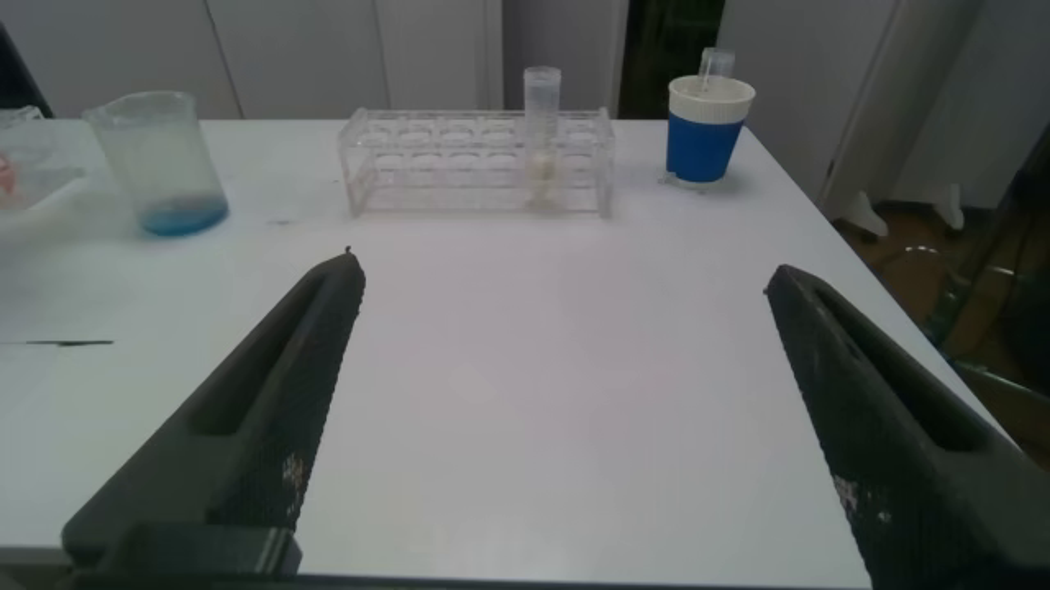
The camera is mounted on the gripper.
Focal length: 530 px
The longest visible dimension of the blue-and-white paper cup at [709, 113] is 0.099 m.
